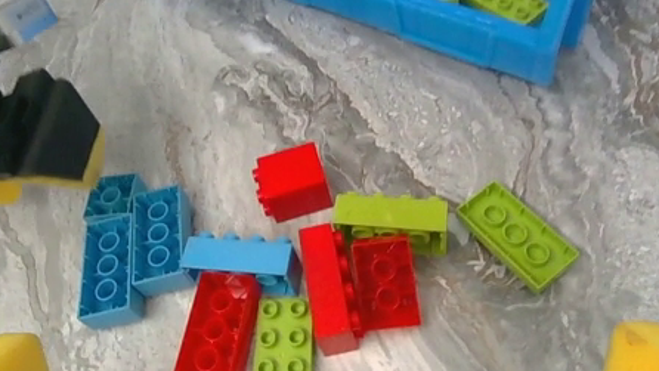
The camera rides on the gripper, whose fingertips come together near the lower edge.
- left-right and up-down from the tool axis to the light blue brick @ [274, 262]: Left: 2.6 centimetres, down: 12.7 centimetres
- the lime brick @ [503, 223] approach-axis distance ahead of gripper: 21.0 centimetres
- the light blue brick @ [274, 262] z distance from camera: 31.9 centimetres
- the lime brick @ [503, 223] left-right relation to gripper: Right
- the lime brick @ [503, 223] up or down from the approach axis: Down
